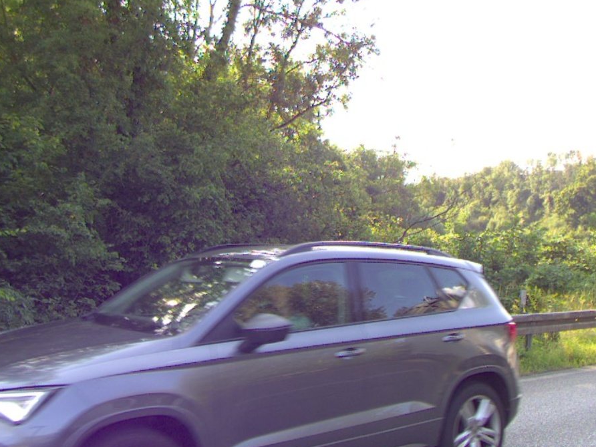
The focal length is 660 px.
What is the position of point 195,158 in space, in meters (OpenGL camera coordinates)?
(-2.40, 1.44, -15.19)

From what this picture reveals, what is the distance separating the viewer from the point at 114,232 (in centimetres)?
1525

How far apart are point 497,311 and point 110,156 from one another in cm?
1049

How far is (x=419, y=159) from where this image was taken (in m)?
25.1

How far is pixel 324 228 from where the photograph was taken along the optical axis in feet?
64.2

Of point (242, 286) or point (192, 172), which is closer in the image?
point (242, 286)

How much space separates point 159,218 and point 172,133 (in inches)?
123

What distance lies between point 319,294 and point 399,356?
1.70 meters

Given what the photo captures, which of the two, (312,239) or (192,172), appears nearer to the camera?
(192,172)

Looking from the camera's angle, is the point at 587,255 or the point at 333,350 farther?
the point at 587,255

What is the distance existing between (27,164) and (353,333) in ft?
36.6

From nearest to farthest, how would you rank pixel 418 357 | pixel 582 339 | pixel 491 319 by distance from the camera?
pixel 418 357, pixel 491 319, pixel 582 339

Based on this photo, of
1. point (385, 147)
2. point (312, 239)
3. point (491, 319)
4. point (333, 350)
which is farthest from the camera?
point (385, 147)

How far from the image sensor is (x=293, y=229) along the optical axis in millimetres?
16358

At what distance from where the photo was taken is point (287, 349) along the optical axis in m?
3.80

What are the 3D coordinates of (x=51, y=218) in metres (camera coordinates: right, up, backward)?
(-4.38, 0.10, -11.35)

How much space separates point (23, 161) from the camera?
44.2 feet

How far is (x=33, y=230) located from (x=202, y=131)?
738 centimetres

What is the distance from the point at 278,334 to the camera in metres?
3.79

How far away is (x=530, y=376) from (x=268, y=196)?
12944 millimetres

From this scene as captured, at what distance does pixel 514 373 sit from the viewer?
4984 millimetres

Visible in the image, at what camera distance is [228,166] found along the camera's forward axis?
19.5 m

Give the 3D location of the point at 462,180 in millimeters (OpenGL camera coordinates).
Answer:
(5975, 1468, -24895)
